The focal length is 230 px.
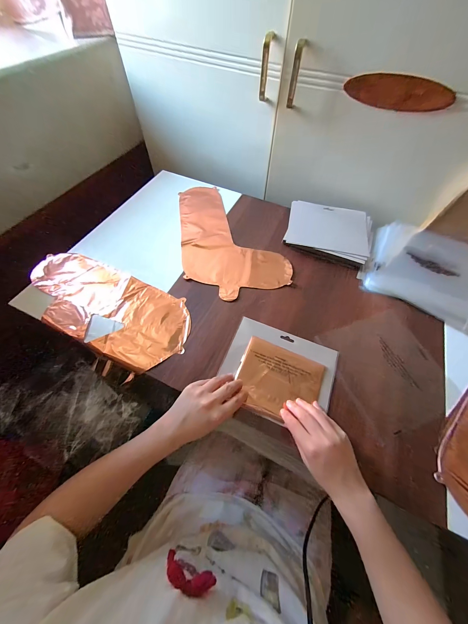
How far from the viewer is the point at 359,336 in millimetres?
462

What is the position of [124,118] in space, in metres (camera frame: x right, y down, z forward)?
(-0.485, -0.858, 1.009)

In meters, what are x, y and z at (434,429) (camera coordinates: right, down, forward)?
(0.331, 0.193, 0.377)

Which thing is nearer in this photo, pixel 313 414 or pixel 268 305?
pixel 313 414

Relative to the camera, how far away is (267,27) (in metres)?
0.661

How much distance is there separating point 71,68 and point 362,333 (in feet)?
4.095

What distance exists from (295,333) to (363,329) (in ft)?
0.458

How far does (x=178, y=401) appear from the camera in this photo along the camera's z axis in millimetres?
352

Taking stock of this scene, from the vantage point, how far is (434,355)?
0.447 metres

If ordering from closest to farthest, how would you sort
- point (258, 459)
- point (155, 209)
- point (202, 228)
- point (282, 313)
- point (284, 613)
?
1. point (284, 613)
2. point (282, 313)
3. point (258, 459)
4. point (202, 228)
5. point (155, 209)

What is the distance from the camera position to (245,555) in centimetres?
34.5

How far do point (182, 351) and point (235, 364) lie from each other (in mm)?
104

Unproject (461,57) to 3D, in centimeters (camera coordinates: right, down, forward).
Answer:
(54.5, -60.9, 54.6)

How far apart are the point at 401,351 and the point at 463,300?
19.6cm

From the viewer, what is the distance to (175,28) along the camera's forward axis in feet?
2.136

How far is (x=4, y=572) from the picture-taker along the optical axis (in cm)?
21.7

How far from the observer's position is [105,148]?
1015mm

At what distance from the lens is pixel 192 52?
27.04 inches

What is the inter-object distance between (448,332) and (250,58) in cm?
94.9

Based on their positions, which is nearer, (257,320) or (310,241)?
(257,320)

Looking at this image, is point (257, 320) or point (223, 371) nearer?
point (223, 371)

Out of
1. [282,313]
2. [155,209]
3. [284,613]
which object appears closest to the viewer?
[284,613]

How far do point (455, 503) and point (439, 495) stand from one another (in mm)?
27
